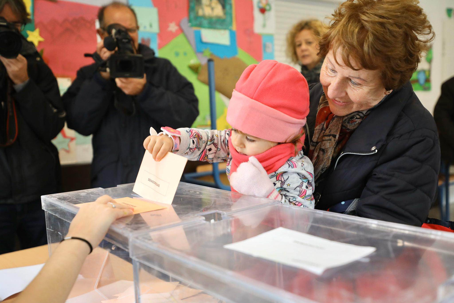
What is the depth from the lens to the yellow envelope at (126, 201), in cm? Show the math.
Opposite edges: (75, 204), (167, 207)
Actual size across the view: about 21.0 cm
Apparent size = sqrt((167 - 75)^2 + (207 - 204)^2) = 92 px
Focal length: about 380 px
Distance from the camera = focal length * actual size / apparent size = 380 * 21.0 / 92 = 86.7 cm
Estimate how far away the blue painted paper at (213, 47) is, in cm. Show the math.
Opposite edges: (195, 43), (236, 44)
Actual size across the view: about 34.0 cm
Apparent size = sqrt((236 - 195)^2 + (44 - 43)^2) = 41 px
Distance from the camera = focal length * actual size / apparent size = 380 * 34.0 / 41 = 315.1 cm
